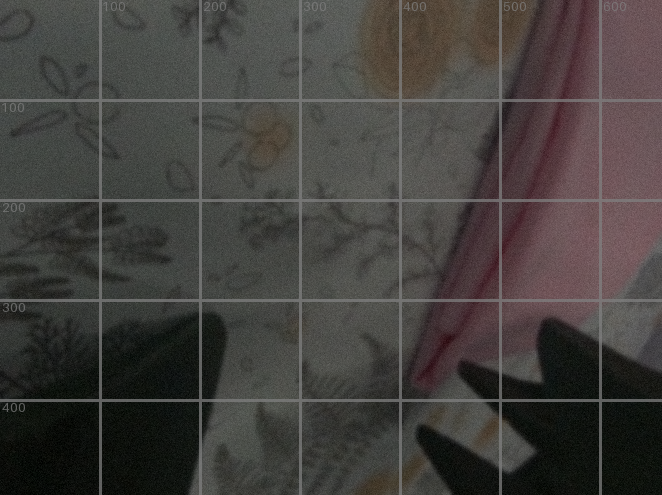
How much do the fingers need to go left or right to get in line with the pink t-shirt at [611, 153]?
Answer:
Looks like 100 mm to the right.
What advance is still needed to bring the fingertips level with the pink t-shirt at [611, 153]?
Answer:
Something like 112 mm.
